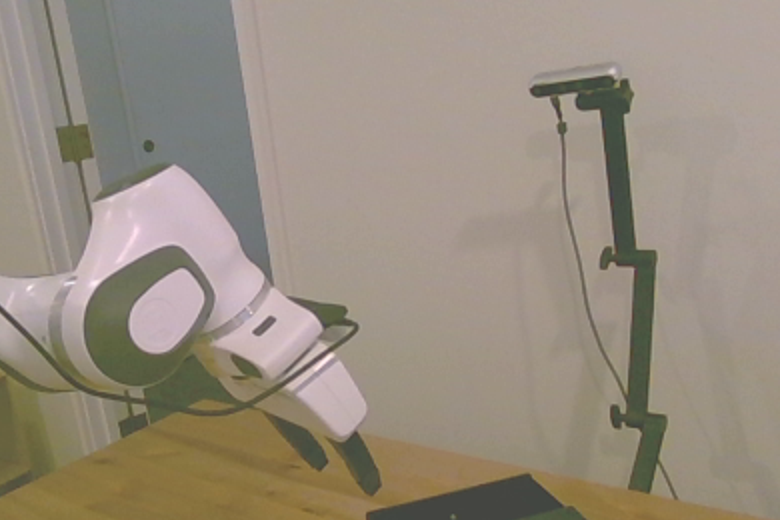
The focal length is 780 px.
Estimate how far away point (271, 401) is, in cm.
69.9
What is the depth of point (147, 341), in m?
0.550
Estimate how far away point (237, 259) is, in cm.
63.1
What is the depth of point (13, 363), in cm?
61.3
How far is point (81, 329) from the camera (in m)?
0.540
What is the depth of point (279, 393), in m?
0.667
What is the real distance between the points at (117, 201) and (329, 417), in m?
0.231
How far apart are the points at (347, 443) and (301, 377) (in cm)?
10.1
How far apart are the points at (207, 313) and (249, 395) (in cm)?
17.0
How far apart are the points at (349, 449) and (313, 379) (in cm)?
10.3
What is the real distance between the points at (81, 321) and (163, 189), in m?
0.119
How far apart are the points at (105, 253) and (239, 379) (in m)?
0.170
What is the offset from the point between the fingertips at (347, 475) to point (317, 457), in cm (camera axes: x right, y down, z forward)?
-2.9, -1.2, 2.7
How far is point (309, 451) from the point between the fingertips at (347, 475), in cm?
4.7
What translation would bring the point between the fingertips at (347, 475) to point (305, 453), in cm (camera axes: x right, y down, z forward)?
-4.1, -1.8, 1.8
